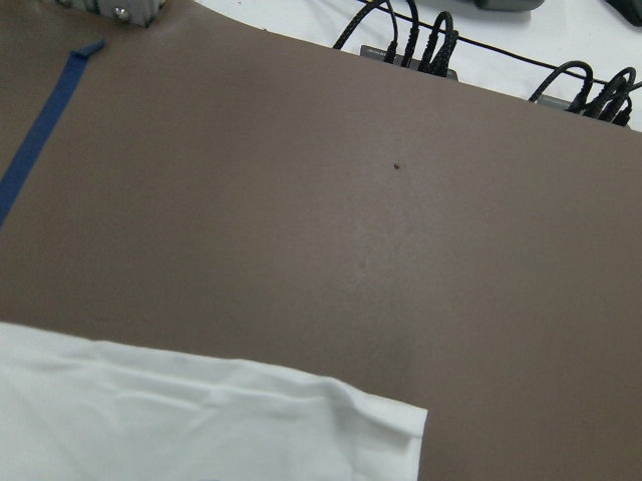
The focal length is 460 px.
Relative to the camera, point <382, 387> sits at a depth of 0.211 m.
The picture puts point <523, 132> at a depth of 0.295 m.
The distance separating point <238, 196> and point <523, 132> is roughly 0.186 m.
Between point <238, 196> and point <355, 71>, the lens is nearest to point <238, 196>.
Point <424, 133> has a depth from the camera of 0.279 m.
